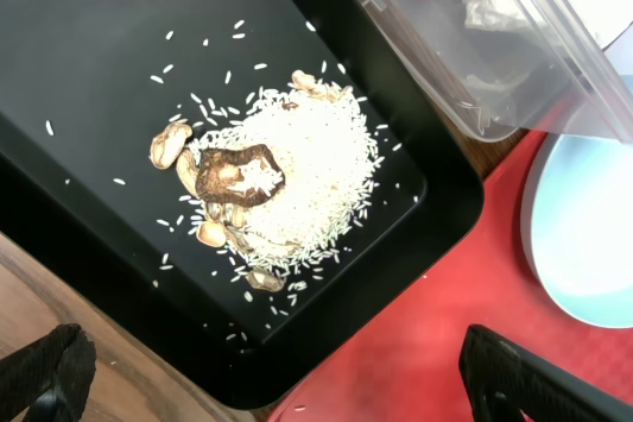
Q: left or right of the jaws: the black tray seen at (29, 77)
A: Left.
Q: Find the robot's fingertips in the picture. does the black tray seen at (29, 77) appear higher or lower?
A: Higher.
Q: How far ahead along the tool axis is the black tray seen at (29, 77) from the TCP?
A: Around 13 centimeters.
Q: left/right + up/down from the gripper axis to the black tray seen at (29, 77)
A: Left 12 centimeters, then up 5 centimeters.
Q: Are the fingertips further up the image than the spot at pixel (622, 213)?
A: No.
